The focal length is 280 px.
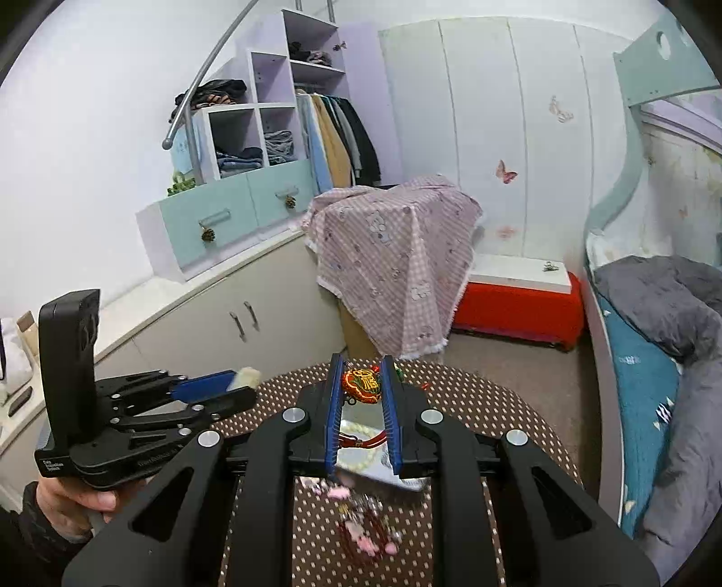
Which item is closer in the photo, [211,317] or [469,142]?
[211,317]

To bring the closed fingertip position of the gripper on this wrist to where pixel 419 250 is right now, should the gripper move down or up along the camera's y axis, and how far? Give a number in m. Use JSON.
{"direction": "up", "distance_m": 0.185}

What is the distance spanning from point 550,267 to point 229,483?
1.61 meters

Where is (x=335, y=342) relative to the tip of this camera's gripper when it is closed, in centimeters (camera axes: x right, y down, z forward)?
(-12.6, 21.2, 127.9)

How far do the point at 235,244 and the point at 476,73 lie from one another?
1464mm

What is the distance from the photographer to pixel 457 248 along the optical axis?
126.8 cm

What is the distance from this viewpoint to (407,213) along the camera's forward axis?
3.039ft

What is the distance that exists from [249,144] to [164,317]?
776 millimetres

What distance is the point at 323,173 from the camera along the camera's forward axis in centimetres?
120.0

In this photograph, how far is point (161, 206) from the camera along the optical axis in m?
0.68

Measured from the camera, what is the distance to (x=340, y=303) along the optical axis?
134.8 centimetres

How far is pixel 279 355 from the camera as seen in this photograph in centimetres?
108.3

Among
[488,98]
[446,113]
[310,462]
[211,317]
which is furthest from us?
[446,113]

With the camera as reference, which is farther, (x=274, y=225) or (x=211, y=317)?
(x=274, y=225)

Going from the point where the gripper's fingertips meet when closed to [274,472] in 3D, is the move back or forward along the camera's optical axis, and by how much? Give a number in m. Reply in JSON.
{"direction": "back", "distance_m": 0.077}

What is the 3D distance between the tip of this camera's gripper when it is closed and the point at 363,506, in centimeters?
22.4

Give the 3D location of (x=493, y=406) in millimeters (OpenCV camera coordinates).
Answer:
(182, 152, 325)

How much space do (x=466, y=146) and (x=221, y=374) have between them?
61.61 inches

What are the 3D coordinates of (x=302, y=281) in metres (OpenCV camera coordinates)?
(-0.236, -0.051, 1.144)

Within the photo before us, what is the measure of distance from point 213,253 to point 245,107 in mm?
600

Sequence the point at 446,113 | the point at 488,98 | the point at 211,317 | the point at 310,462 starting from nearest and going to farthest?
the point at 310,462 → the point at 211,317 → the point at 488,98 → the point at 446,113

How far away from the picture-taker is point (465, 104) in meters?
1.17

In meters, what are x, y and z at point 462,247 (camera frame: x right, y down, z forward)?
(0.504, -0.228, 1.292)

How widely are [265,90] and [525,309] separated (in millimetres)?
1700

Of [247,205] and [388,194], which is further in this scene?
[388,194]

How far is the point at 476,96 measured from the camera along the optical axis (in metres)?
1.11

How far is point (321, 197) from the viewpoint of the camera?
1.15m
